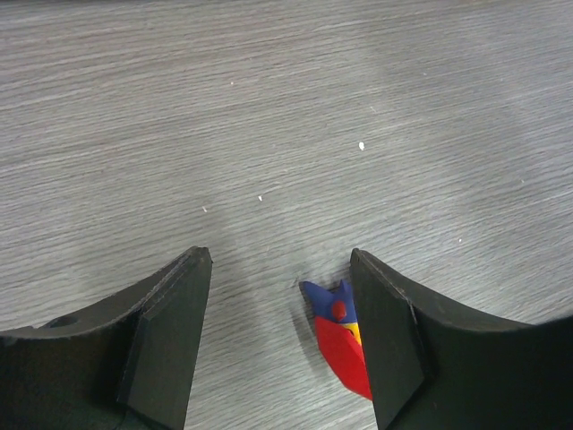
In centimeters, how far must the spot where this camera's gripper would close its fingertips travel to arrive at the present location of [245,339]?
7.9

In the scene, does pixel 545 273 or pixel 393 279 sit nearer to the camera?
pixel 393 279

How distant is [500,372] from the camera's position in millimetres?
51

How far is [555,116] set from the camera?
286 millimetres

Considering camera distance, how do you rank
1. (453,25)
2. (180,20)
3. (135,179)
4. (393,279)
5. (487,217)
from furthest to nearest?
(453,25), (487,217), (180,20), (135,179), (393,279)

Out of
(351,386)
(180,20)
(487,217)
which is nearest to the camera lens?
(351,386)

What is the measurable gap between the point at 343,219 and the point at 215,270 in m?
0.09

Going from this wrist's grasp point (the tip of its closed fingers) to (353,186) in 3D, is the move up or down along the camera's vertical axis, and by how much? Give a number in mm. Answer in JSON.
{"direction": "up", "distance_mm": 38}

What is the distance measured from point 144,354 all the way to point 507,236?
10.35 inches

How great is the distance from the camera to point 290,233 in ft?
0.72

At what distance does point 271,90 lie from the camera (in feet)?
0.77

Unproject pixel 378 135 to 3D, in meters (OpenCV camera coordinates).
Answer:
(0.064, -0.057, 0.246)

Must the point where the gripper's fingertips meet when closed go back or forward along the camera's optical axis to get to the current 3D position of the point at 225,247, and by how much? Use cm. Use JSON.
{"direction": "forward", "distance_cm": 6.1}

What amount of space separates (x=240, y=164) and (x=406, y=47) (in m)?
0.16

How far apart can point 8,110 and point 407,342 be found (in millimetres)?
235

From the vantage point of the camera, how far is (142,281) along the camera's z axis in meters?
0.11

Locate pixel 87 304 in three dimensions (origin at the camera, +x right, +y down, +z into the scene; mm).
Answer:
(-109, 47, 189)

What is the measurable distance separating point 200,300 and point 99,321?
0.06 metres

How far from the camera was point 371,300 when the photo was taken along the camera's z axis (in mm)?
120

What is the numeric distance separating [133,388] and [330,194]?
0.17m

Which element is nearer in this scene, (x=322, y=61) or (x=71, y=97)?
(x=71, y=97)

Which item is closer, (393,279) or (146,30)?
(393,279)

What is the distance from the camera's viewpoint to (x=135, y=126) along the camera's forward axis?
210 mm

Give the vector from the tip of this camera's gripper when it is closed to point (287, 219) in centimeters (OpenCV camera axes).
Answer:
(0.4, -1.7, 7.2)

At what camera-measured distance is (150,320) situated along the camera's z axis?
0.282 ft

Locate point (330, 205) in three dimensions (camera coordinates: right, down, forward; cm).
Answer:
(2.8, -0.7, 23.0)

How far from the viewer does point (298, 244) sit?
0.724ft
